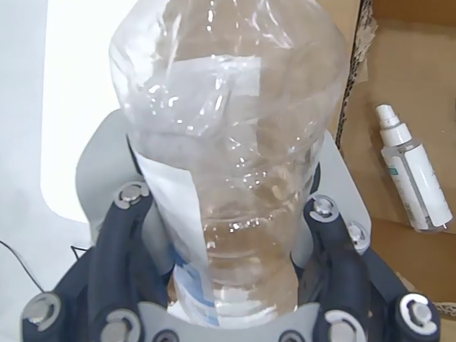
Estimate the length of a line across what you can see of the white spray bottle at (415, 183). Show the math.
True size ≈ 13.6 cm
Endpoints: (382, 105), (436, 230)
Size in the image = sqrt((436 - 382)^2 + (230 - 105)^2) = 136 px
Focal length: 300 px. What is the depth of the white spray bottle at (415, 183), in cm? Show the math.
Distance = focal length * true size / size in the image = 300 * 13.6 / 136 = 30.0 cm
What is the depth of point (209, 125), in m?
0.07
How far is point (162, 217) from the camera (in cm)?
9.6
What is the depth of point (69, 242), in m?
1.18
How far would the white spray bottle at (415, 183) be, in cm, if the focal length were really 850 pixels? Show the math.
Distance = focal length * true size / size in the image = 850 * 13.6 / 136 = 85.0 cm
